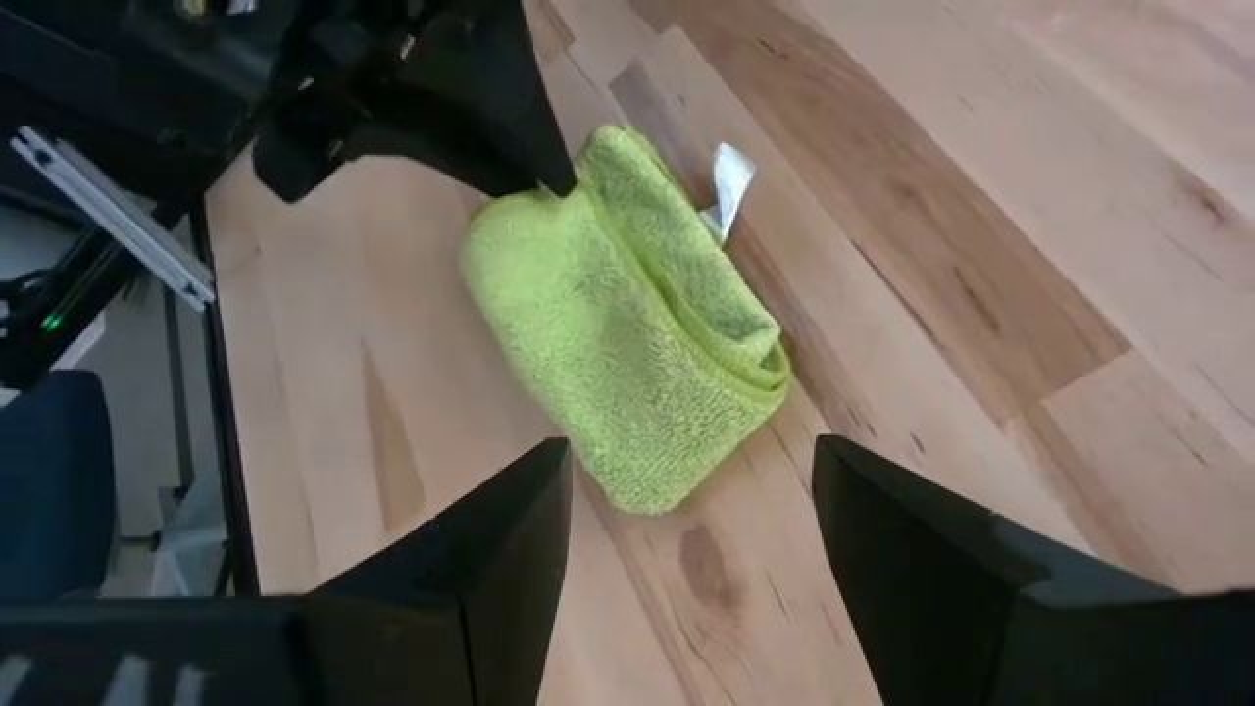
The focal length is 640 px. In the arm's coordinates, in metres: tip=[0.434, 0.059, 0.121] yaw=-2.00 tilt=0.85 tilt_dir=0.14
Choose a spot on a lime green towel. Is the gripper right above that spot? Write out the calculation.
Lime green towel: pixel (634, 326)
Where the gripper would land: (867, 514)
Error right in the picture ≈ -0.061 m
Error up in the picture ≈ 0.063 m
Picture right, in the arm's axes = (cos(yaw), sin(yaw)) = (cos(-2.00), sin(-2.00)) = (-0.416, -0.909)
Picture up, in the arm's axes = (-sin(yaw), cos(yaw)) = (0.909, -0.416)
Move = error right × picture right + error up × picture up = -0.061 × (-0.416, -0.909) + 0.063 × (0.909, -0.416) = (0.083, 0.029) m
Target = tip + move = (0.434, 0.059) + (0.083, 0.029) = (0.517, 0.088) m
Length of the move = √(0.083² + 0.029²) = 0.088 m
Lined up (within 0.02 m)? 0.088 ≥ 0.02, so no
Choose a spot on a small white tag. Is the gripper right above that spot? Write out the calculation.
Small white tag: pixel (734, 167)
Where the gripper would land: (867, 514)
Error right in the picture ≈ -0.036 m
Error up in the picture ≈ 0.141 m
Picture right, in the arm's axes = (cos(yaw), sin(yaw)) = (cos(-2.00), sin(-2.00)) = (-0.416, -0.909)
Picture up, in the arm's axes = (-sin(yaw), cos(yaw)) = (0.909, -0.416)
Move = error right × picture right + error up × picture up = -0.036 × (-0.416, -0.909) + 0.141 × (0.909, -0.416) = (0.143, -0.026) m
Target = tip + move = (0.434, 0.059) + (0.143, -0.026) = (0.577, 0.033) m
Length of the move = √(0.143² + (-0.026)²) = 0.145 m
Lined up (within 0.02 m)? 0.145 ≥ 0.02, so no
